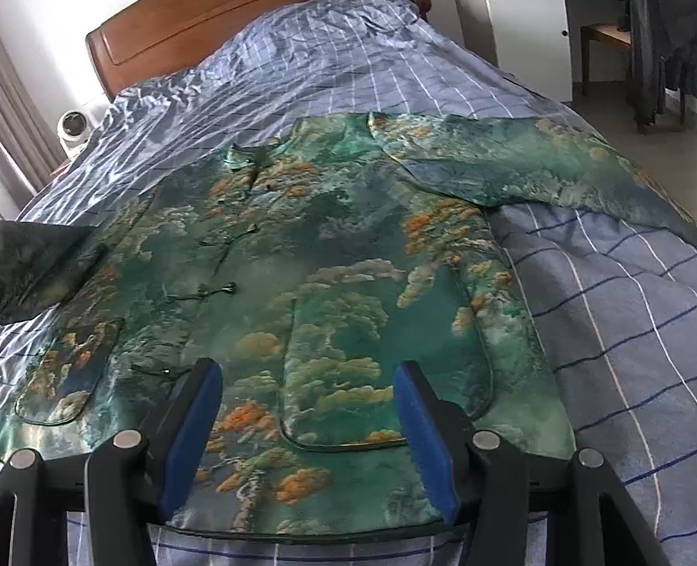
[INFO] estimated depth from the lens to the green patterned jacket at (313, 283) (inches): 13.0
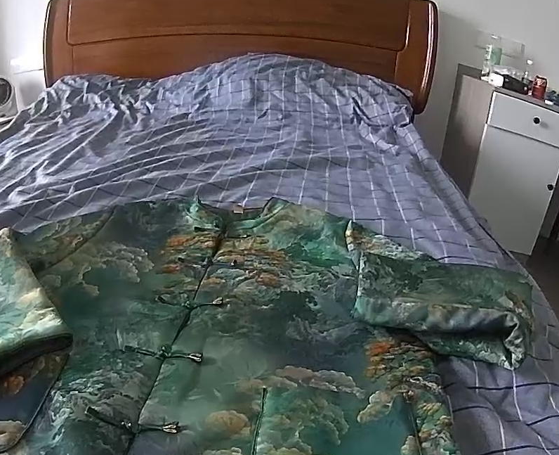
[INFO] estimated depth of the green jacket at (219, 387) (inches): 13.7
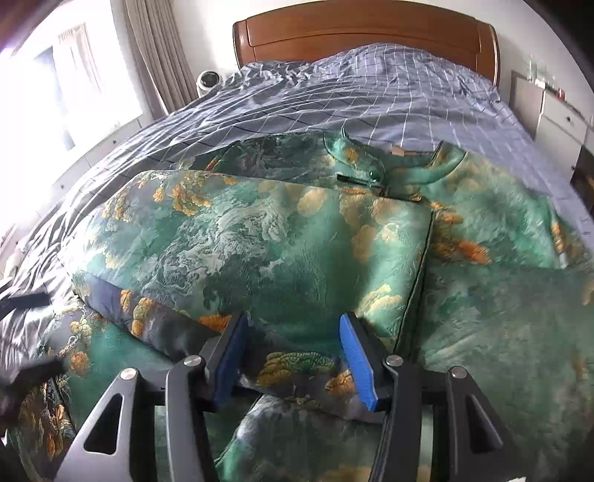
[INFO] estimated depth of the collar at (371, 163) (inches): 7.8
